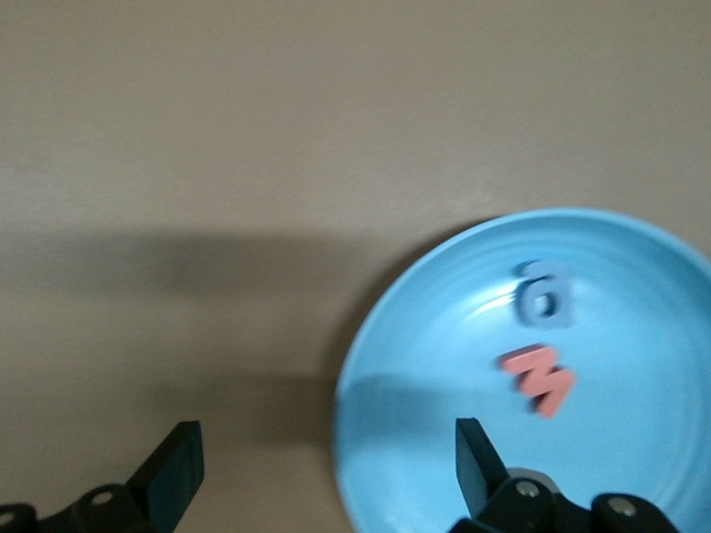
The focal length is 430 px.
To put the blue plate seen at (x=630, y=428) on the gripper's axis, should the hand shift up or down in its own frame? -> down
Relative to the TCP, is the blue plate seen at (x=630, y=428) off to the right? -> yes
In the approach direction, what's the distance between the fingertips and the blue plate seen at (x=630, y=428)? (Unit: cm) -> about 4.4 centimetres
